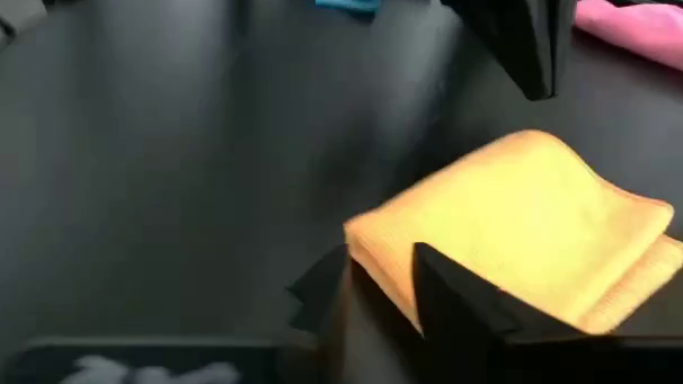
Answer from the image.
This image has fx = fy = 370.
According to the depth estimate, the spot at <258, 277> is 16 centimetres from the camera.
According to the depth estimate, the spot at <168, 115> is 21 centimetres from the camera.
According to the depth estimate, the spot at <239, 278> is 16 centimetres from the camera.
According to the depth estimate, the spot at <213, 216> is 18 centimetres from the camera.
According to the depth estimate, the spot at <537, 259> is 16 centimetres from the camera.
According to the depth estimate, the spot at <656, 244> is 17 centimetres from the camera.
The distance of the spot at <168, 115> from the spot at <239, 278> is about 11 centimetres.
